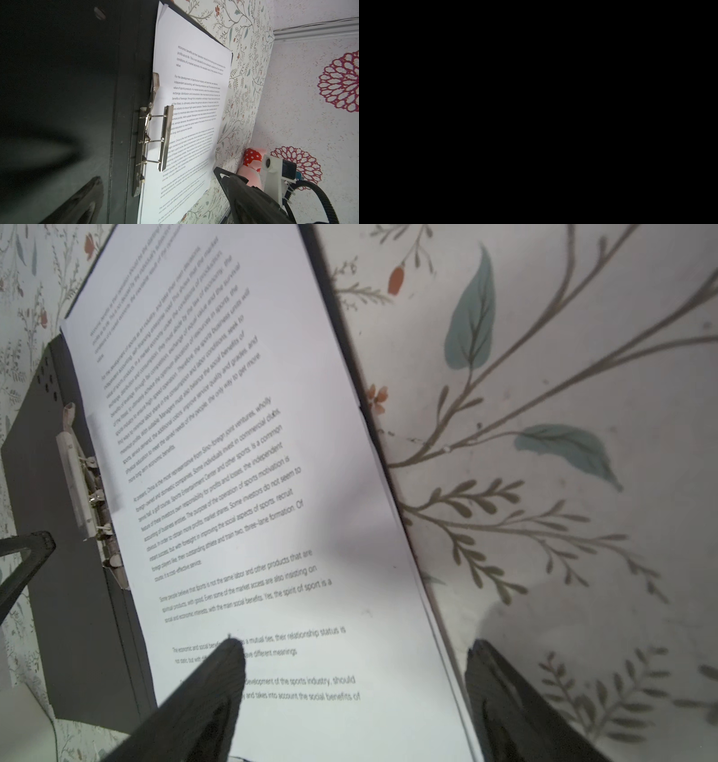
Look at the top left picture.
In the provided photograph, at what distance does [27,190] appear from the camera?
0.076 meters

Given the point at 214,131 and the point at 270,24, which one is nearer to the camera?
the point at 214,131

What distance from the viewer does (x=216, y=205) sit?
0.438m

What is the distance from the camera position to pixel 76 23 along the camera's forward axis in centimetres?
7.8

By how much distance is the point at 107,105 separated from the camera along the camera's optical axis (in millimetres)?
104

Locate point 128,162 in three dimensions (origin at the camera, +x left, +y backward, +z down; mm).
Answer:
(54, -133, 49)

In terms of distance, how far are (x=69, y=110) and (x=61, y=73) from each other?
24 mm

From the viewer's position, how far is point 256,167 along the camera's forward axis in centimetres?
53.5

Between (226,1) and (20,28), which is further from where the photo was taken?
(226,1)

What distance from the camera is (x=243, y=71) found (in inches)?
14.68

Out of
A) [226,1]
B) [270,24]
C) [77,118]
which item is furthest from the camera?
[270,24]

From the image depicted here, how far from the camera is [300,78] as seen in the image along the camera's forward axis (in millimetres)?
604

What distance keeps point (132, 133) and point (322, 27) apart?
2.548 feet

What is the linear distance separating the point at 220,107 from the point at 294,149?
53.4 cm

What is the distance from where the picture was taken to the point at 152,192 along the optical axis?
17.2 cm

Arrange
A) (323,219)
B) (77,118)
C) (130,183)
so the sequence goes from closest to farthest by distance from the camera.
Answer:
1. (77,118)
2. (130,183)
3. (323,219)

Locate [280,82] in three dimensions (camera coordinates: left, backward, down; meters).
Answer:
(-0.452, -0.643, -0.125)

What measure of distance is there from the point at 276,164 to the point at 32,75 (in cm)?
36.8

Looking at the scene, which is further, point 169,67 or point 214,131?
point 214,131

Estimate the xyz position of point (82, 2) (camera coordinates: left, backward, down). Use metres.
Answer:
(0.063, -0.078, -0.067)

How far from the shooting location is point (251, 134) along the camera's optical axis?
2.313 feet

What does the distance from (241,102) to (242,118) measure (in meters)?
0.064

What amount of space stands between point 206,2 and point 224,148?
0.318m
